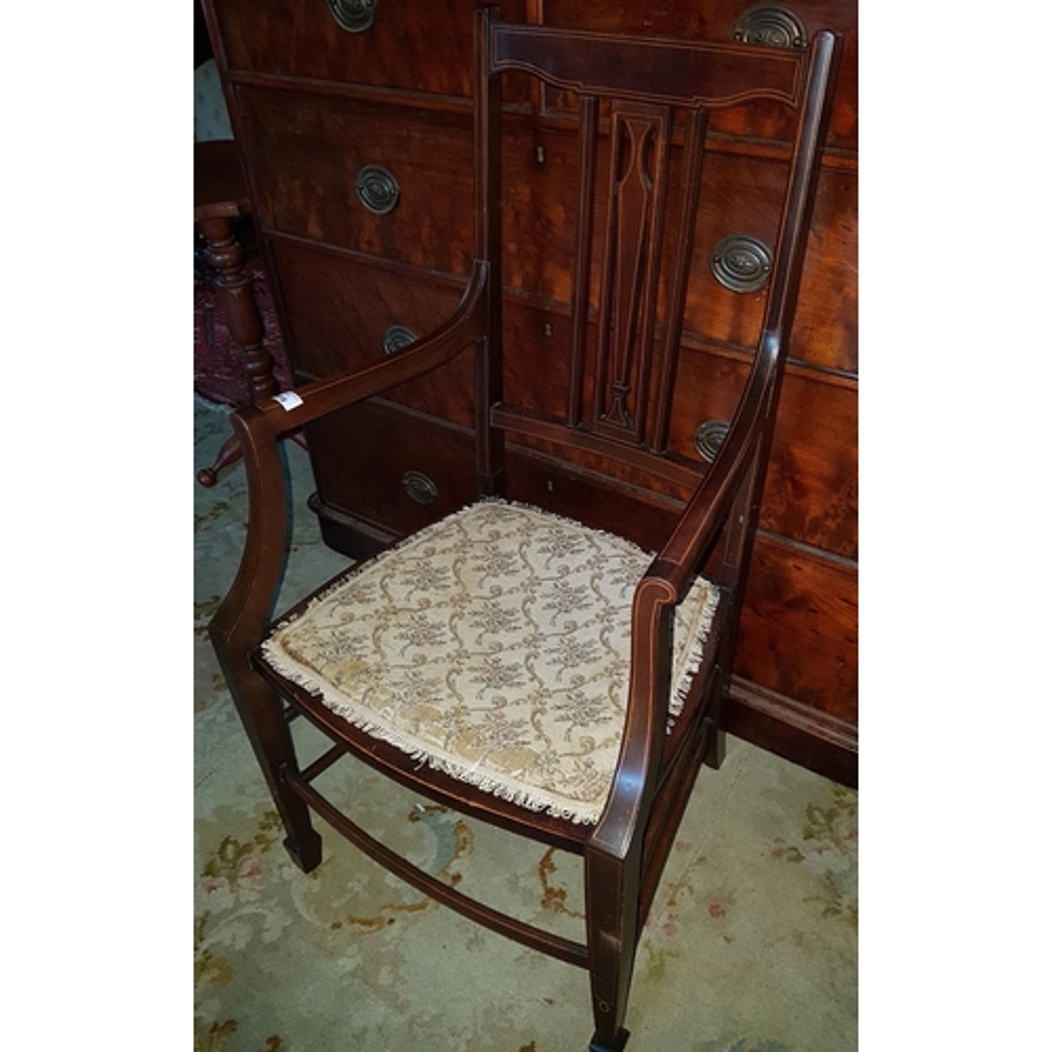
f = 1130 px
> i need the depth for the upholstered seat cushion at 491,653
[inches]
47 in
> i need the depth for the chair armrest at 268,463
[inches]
45 in
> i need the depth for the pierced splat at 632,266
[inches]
47 in
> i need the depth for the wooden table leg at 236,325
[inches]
74 in
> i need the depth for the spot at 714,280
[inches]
49 in
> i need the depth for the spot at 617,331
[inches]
49 in
